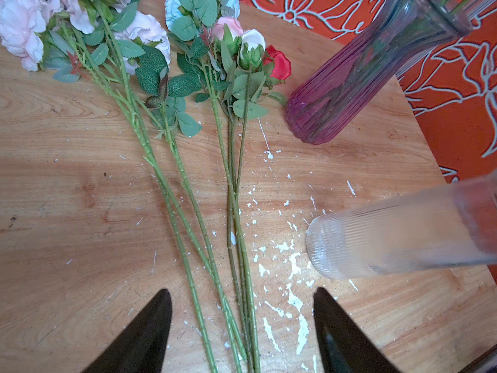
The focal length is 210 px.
Input: Sideways adjustment for the purple vase?
Output: Right by 182 mm.
Input: Compute the x-y correction (gripper frame, no approach) needed to point the gripper at the green flower stem at (253, 358).
Output: Right by 15 mm; down by 174 mm.
Input: Where does the purple vase lie vertically with respect to the gripper's line of approach, according to the wrist camera?
Output: Up by 124 mm.
Input: What forward advance puts the fingertips level with the purple vase?
Output: 196 mm.
